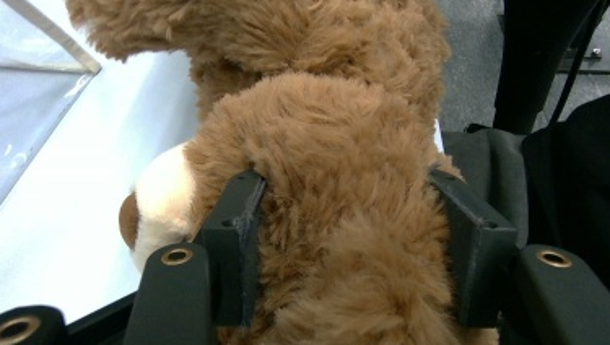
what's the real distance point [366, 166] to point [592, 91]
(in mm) 1339 mm
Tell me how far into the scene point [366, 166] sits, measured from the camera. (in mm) 92 mm
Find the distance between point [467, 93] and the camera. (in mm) 1121 mm
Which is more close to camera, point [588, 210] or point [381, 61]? point [381, 61]
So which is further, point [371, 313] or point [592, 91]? point [592, 91]
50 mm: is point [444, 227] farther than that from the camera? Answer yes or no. yes
